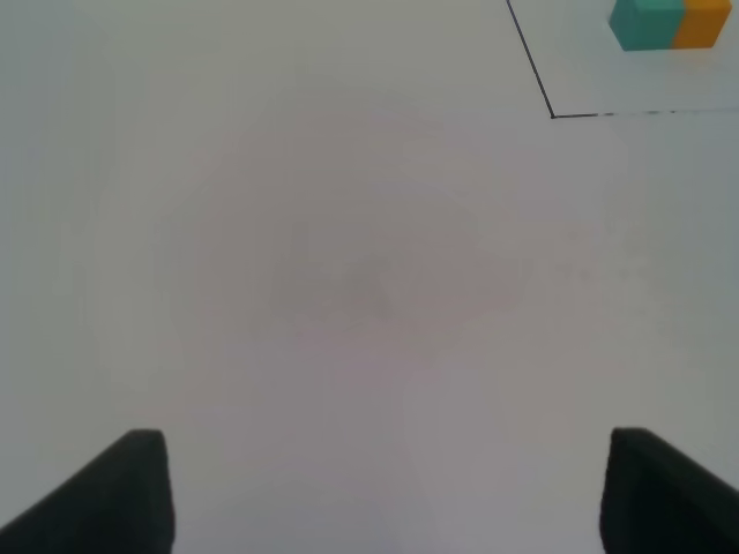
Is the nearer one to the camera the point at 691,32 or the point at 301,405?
the point at 301,405

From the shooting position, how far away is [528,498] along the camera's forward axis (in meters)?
0.339

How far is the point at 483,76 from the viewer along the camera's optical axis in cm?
53.0

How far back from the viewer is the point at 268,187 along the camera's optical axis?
1.492 feet

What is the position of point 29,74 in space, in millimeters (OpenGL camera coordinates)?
(-249, 149, -509)

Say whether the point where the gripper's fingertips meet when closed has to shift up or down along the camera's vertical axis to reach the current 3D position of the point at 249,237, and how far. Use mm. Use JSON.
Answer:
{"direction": "up", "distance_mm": 57}

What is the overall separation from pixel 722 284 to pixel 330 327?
23.6 centimetres

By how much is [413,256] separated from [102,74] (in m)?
0.274

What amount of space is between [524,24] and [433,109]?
13.0 cm

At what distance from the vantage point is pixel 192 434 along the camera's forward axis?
1.155 ft

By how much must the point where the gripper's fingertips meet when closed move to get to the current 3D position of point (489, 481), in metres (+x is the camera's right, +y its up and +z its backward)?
(0.052, -0.068, -0.220)

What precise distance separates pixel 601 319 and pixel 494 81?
0.706ft

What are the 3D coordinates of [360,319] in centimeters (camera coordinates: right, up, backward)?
(-0.9, -2.1, -39.8)

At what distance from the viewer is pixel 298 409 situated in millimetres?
362

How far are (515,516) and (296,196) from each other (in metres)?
0.235

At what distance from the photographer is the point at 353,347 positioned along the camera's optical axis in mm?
386

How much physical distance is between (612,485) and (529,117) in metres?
0.426

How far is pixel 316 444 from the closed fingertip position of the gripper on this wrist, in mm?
235

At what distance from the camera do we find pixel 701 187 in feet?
1.544

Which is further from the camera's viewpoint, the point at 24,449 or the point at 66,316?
the point at 66,316

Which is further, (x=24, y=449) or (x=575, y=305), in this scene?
(x=575, y=305)

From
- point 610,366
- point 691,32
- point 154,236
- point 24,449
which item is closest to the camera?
point 24,449

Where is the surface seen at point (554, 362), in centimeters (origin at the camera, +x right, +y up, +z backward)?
(9.8, -4.5, -38.6)

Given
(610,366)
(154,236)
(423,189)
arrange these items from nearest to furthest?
(610,366), (154,236), (423,189)

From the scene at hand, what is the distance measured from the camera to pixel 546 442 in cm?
35.7

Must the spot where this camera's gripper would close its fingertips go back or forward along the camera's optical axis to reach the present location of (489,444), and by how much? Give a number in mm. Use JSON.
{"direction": "forward", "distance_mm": 231}

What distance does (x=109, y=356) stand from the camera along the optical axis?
0.377 metres
